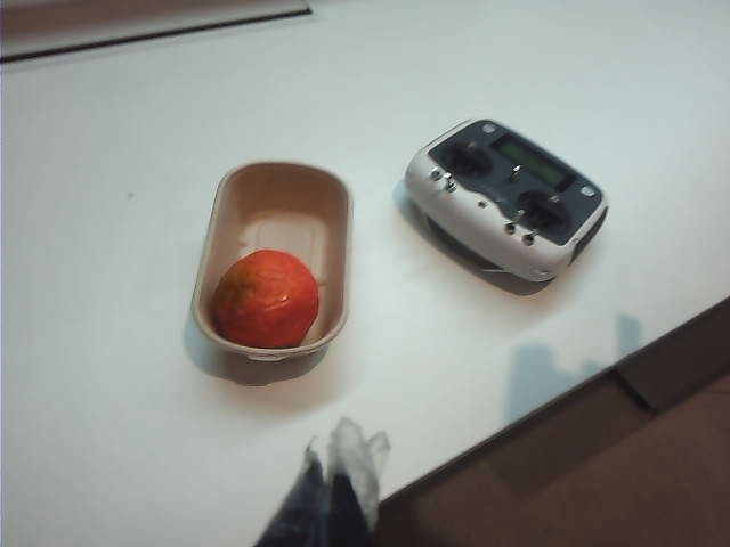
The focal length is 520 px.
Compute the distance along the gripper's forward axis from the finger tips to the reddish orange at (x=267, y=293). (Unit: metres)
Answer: 0.241 m
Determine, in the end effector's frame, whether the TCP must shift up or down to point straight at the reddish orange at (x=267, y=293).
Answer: down
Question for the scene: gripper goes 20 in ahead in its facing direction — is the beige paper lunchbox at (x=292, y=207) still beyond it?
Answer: no
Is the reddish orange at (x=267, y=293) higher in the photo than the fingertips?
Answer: yes
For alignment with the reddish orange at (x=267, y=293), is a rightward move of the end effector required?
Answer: no
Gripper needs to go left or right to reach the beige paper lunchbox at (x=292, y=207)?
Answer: left
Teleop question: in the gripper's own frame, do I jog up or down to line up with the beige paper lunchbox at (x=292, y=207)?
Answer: down
